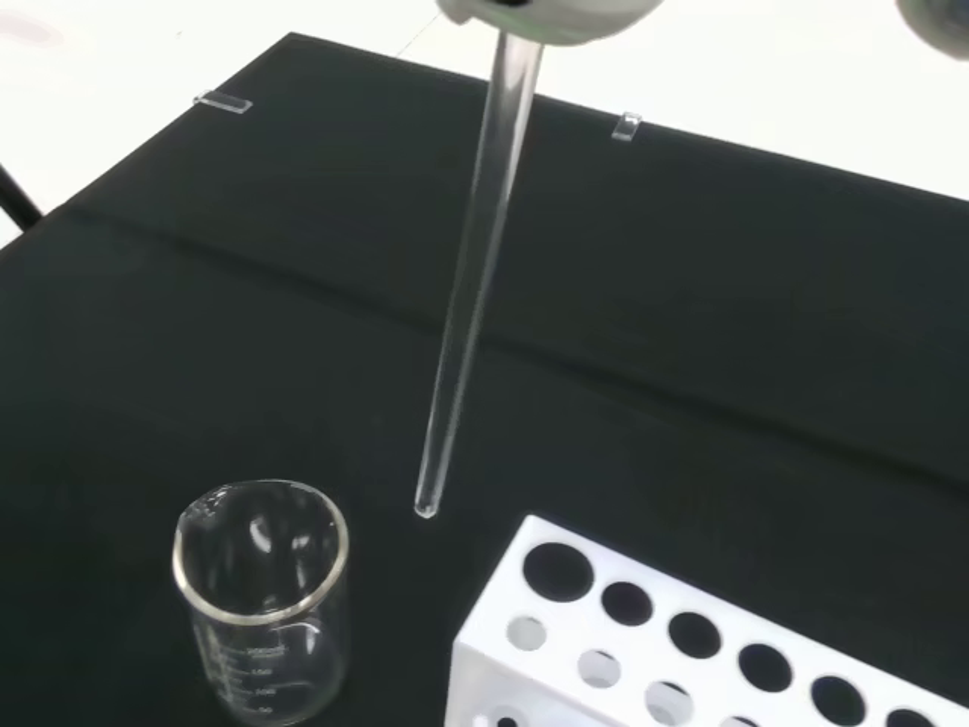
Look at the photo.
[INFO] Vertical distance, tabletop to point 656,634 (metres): 0.08
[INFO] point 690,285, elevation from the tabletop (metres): 0.00
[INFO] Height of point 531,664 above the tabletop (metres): 0.09
